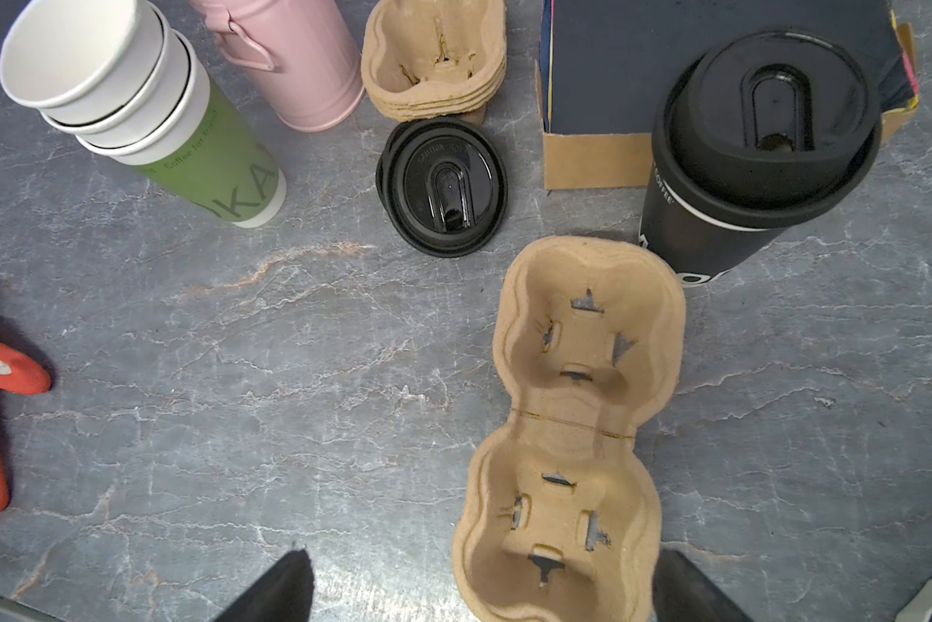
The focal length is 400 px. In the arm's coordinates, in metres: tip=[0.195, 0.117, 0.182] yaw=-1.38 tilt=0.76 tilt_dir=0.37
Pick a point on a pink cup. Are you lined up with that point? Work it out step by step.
Pink cup: at (290, 43)
Spot straight below the gripper: (523, 512)
Gap right in the picture: about -0.155 m
Gap up in the picture: about 0.297 m
Picture right, in the arm's axes = (cos(yaw), sin(yaw)) = (cos(-1.38), sin(-1.38)) = (0.190, -0.982)
Picture up, in the arm's axes = (-sin(yaw), cos(yaw)) = (0.982, 0.190)
Move = gap right * picture right + gap up * picture up = -0.155 * (0.190, -0.982) + 0.297 * (0.982, 0.190) = (0.262, 0.209) m
Target = tip + move = (0.195, 0.117) + (0.262, 0.209) = (0.457, 0.326) m
Length of the move = sqrt(0.262^2 + 0.209^2) = 0.335 m
Lined up (within 0.02 m)? 0.335 >= 0.02, so no
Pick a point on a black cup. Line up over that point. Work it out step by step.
Black cup: at (767, 125)
Spot straight below the gripper: (523, 512)
Gap right in the picture: about 0.113 m
Gap up in the picture: about 0.153 m
Picture right, in the arm's axes = (cos(yaw), sin(yaw)) = (cos(-1.38), sin(-1.38)) = (0.190, -0.982)
Picture up, in the arm's axes = (-sin(yaw), cos(yaw)) = (0.982, 0.190)
Move = gap right * picture right + gap up * picture up = 0.113 * (0.190, -0.982) + 0.153 * (0.982, 0.190) = (0.172, -0.082) m
Target = tip + move = (0.195, 0.117) + (0.172, -0.082) = (0.367, 0.035) m
Length of the move = sqrt(0.172^2 + (-0.082)^2) = 0.191 m
Lined up before moving (within 0.02 m)? 0.191 >= 0.02, so no
